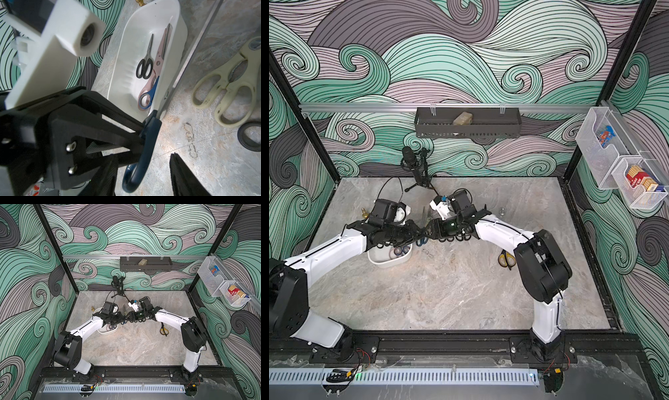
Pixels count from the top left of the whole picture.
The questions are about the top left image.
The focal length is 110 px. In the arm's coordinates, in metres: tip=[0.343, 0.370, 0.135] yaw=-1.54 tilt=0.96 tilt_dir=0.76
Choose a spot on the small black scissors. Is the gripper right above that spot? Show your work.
Small black scissors: at (144, 67)
Going straight down, the gripper lands at: (142, 159)
Error right in the image: about -0.114 m
Error up in the image: about 0.160 m
Image right, in the arm's axes = (cos(yaw), sin(yaw)) = (cos(-1.54), sin(-1.54)) = (0.031, -1.000)
Image up, in the arm's axes = (-sin(yaw), cos(yaw)) = (1.000, 0.031)
Move = error right * image right + error up * image up = -0.114 * (0.031, -1.000) + 0.160 * (1.000, 0.031) = (0.156, 0.119) m
New position = tip + move = (0.343, 0.370) + (0.156, 0.119) = (0.499, 0.489) m
Length of the move = sqrt(0.156^2 + 0.119^2) = 0.196 m
Lined up (within 0.02 m)? 0.196 >= 0.02, so no
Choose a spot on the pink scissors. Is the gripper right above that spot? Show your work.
Pink scissors: at (159, 59)
Going straight down, the gripper lands at: (142, 159)
Error right in the image: about -0.059 m, after correcting for the viewing angle (in raw pixels, the point is right of the landing spot)
Error up in the image: about 0.157 m
Image right, in the arm's axes = (cos(yaw), sin(yaw)) = (cos(-1.54), sin(-1.54)) = (0.031, -1.000)
Image up, in the arm's axes = (-sin(yaw), cos(yaw)) = (1.000, 0.031)
Move = error right * image right + error up * image up = -0.059 * (0.031, -1.000) + 0.157 * (1.000, 0.031) = (0.155, 0.064) m
New position = tip + move = (0.343, 0.370) + (0.155, 0.064) = (0.498, 0.434) m
Length of the move = sqrt(0.155^2 + 0.064^2) = 0.168 m
Lined up (within 0.02 m)? 0.168 >= 0.02, so no
